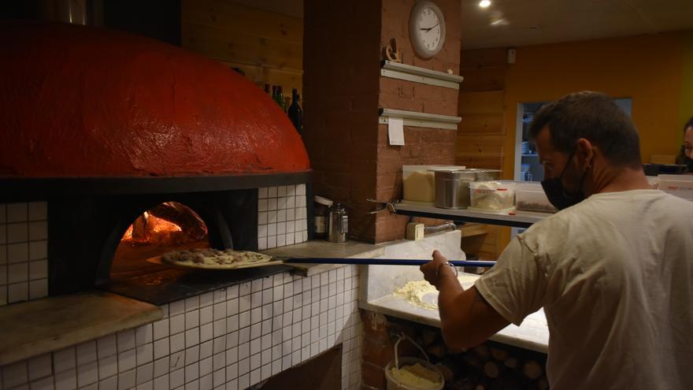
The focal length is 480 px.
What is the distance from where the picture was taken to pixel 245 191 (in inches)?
95.3

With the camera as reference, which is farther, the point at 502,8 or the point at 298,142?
the point at 502,8

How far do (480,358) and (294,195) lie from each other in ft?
4.62

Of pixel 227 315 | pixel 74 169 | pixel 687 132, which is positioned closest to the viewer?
pixel 74 169

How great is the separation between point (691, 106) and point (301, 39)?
386 centimetres

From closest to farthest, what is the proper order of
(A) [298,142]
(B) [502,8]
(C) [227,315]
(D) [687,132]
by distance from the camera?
(C) [227,315] < (A) [298,142] < (D) [687,132] < (B) [502,8]

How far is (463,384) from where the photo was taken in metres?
2.75

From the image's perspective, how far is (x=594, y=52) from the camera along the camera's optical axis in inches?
204

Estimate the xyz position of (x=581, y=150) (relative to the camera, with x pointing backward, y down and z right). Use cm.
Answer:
(-129, -12, 63)

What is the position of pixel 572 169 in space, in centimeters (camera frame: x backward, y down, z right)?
(-132, -7, 62)

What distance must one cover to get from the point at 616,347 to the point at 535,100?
15.8 ft

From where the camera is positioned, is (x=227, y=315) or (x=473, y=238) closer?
(x=227, y=315)

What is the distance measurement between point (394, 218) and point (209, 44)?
2021mm

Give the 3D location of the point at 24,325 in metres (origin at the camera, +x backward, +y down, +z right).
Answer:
(-1.56, 0.42, -1.04)

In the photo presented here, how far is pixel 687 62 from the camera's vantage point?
15.5 ft

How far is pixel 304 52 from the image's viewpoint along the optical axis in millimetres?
3275

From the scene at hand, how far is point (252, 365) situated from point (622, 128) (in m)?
1.82

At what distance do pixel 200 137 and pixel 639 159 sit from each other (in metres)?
1.53

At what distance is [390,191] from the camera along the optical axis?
3029mm

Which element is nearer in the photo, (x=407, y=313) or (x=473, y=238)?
(x=407, y=313)

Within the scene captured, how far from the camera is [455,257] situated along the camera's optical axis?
11.5ft

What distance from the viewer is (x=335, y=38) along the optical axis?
308 centimetres

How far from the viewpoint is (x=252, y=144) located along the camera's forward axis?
7.02 feet
